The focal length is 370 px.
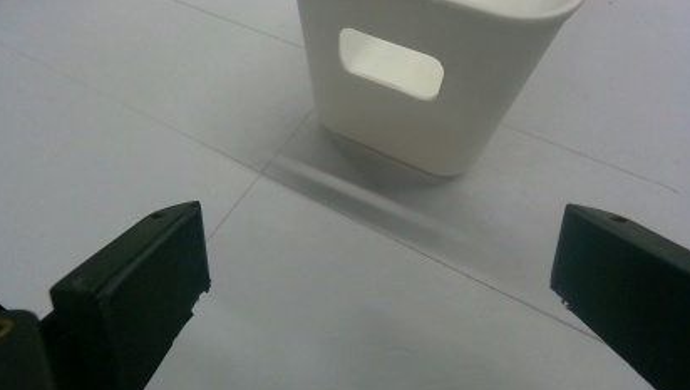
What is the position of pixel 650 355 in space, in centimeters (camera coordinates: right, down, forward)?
(6.0, 3.2, 7.2)

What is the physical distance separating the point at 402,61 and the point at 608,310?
0.595ft

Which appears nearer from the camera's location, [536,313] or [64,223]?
[536,313]

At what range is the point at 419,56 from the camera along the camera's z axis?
0.23 meters

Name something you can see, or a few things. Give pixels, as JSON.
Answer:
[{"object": "empty white bin", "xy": [434, 82]}]

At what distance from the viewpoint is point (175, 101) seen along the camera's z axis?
21.3 centimetres

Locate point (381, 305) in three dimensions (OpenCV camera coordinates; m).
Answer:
(0.015, 0.047, 0.155)

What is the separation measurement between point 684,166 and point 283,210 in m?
0.21

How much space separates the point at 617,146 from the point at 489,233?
9.5 cm

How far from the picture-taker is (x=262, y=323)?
0.497 ft

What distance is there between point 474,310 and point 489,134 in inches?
2.95

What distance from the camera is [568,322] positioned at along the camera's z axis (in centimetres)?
15.2

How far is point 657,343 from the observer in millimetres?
70

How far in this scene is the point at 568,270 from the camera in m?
0.09

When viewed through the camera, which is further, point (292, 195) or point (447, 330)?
point (292, 195)

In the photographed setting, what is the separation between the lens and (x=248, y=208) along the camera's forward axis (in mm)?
179

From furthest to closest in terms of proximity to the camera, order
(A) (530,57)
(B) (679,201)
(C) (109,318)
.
(B) (679,201) > (A) (530,57) > (C) (109,318)

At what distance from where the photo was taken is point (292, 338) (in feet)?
0.49
